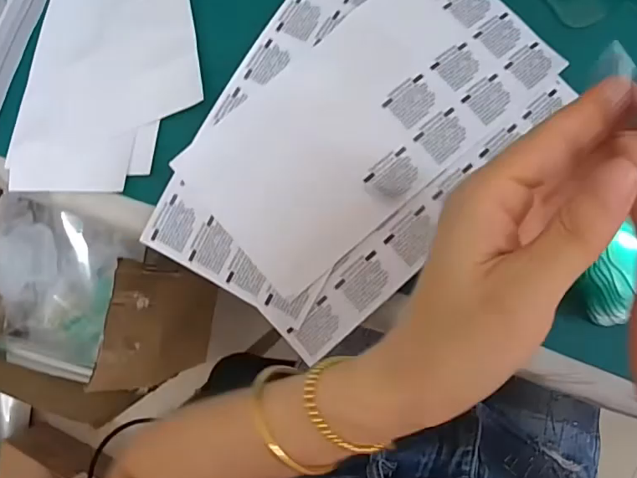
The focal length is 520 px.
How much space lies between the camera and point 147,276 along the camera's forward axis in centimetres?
72.9

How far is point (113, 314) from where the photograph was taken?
694 mm

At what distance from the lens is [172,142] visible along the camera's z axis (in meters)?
0.371

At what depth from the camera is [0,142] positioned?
39.8cm

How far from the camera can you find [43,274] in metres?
0.803

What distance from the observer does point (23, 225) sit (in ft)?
2.531

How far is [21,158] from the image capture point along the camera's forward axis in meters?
0.391

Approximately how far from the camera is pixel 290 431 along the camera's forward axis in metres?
0.228
